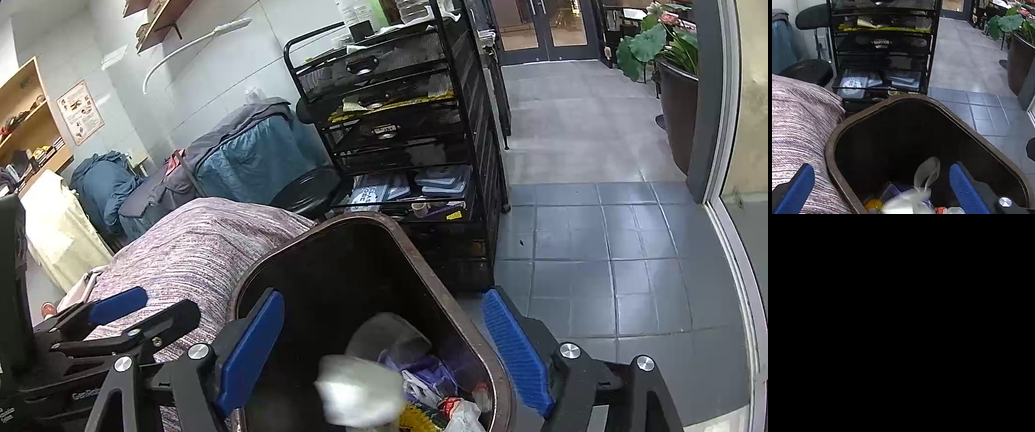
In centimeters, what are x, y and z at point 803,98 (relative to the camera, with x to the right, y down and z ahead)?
(-16.7, -1.6, 27.8)

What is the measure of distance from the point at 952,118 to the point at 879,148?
149 millimetres

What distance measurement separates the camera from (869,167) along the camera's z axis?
0.36 meters

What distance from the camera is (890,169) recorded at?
0.43 meters

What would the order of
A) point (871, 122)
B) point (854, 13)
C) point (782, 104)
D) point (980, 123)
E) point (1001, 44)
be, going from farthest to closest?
point (1001, 44)
point (980, 123)
point (854, 13)
point (871, 122)
point (782, 104)

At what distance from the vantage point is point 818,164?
0.19 m

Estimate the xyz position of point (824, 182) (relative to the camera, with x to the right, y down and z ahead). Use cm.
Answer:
(-8.5, 8.3, 17.6)

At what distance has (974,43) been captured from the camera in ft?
8.65

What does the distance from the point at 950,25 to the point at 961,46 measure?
3.589ft

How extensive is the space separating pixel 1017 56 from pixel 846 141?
5.999ft

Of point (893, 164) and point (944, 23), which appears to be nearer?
point (893, 164)

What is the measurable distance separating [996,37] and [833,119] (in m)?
1.88

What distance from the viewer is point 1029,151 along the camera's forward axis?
0.398 feet

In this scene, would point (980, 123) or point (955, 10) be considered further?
point (955, 10)

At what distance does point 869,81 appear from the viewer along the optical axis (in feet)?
2.23

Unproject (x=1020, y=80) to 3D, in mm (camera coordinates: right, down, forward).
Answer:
(1185, -272, 1559)

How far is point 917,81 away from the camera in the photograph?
682mm

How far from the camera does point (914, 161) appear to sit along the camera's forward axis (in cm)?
42.3

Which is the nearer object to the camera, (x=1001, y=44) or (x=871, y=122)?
(x=871, y=122)

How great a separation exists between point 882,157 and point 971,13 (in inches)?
163.30

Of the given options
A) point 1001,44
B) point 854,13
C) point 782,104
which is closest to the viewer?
point 782,104

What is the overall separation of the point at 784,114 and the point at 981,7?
4.14 meters

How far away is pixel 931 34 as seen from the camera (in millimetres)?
558
